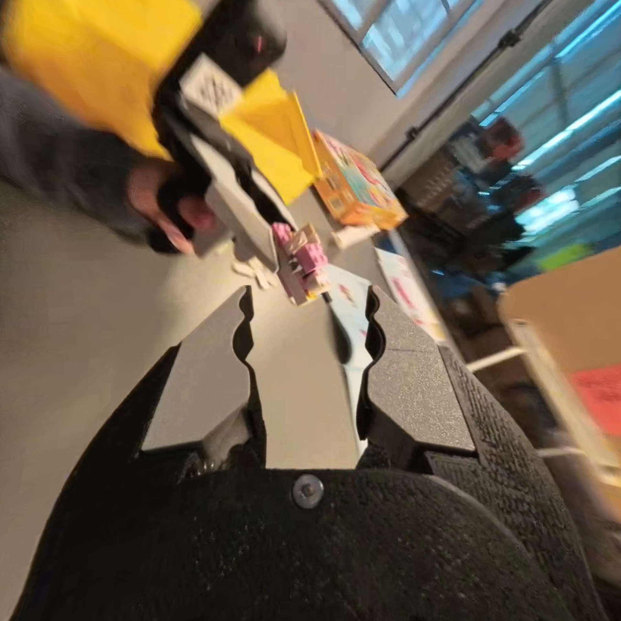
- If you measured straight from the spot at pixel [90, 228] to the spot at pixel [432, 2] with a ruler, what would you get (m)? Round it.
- My estimate is 3.76 meters.
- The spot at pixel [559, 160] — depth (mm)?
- 4449 millimeters, roughly.
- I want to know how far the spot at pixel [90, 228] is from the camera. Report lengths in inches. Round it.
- The camera is 9 inches from the spot at pixel [90, 228].
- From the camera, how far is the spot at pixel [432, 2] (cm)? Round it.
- I'd estimate 241 centimeters.
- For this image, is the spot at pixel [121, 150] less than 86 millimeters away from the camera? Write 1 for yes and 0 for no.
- 0
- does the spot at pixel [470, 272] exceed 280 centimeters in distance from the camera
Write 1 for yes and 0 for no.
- 1
